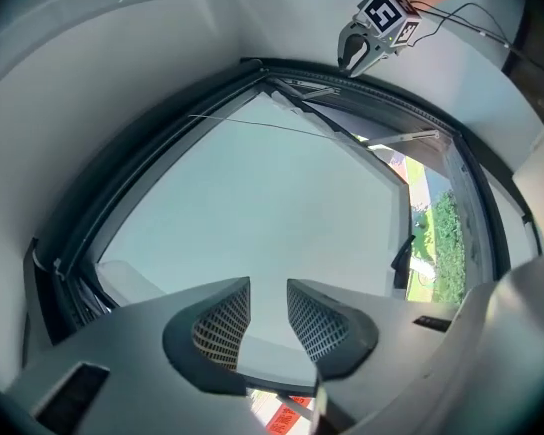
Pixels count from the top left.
<question>Estimate the extra distance from the camera to the surface at <394, 267> compared with the surface at <156, 83>.</question>
<answer>6.5 inches</answer>
